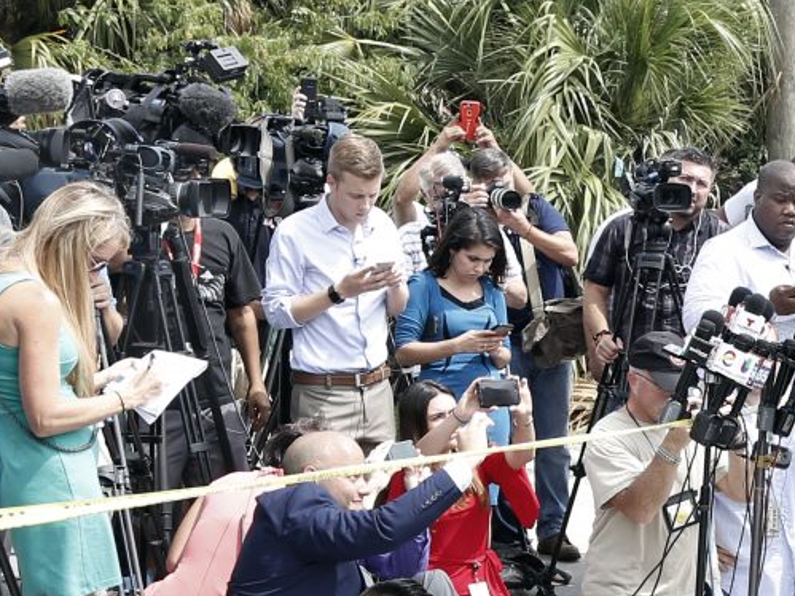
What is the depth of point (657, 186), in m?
6.867
